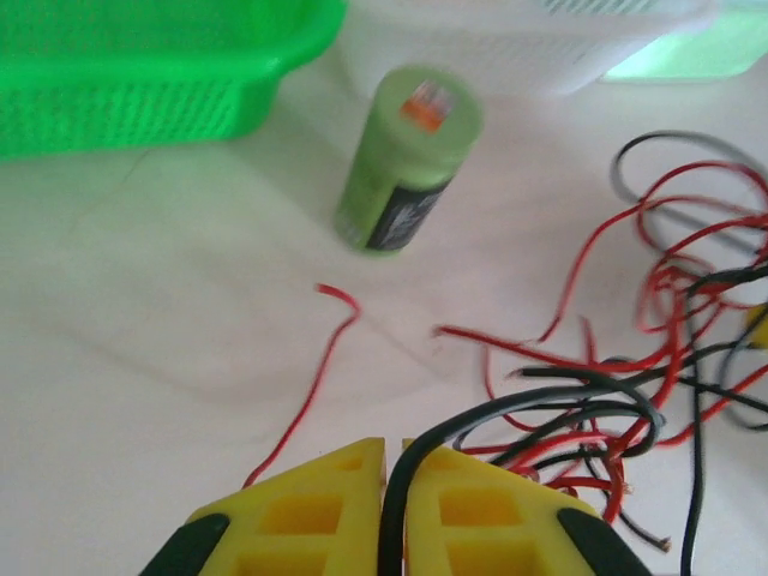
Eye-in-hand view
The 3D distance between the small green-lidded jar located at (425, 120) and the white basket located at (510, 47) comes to 10.8 cm.
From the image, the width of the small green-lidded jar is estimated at 4.7 cm.
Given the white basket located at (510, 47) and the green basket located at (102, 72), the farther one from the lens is the white basket.
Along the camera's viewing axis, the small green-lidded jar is 20.1 cm out.
